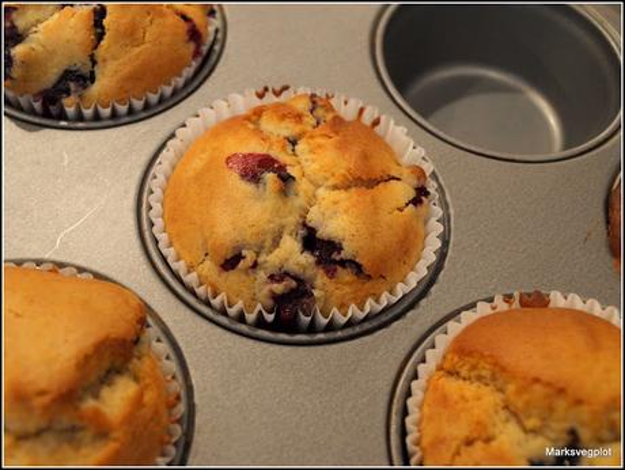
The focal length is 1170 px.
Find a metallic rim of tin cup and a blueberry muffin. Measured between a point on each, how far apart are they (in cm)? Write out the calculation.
Metallic rim of tin cup: pixel (271, 333), depth ≈ 26.2 cm
Blueberry muffin: pixel (296, 211), depth ≈ 26.6 cm
Offset across the image ≈ 2.8 cm
Depth offset = 26.6 - 26.2 = 0.4 cm
Total distance = √(offset across the image² + depth offset²) = √(2.8² + 0.4²) = 2.8 cm
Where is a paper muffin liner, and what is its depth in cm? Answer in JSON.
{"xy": [347, 113], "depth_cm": 29.9}
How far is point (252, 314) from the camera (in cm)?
26.1
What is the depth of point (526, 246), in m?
0.280
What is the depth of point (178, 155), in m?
0.286
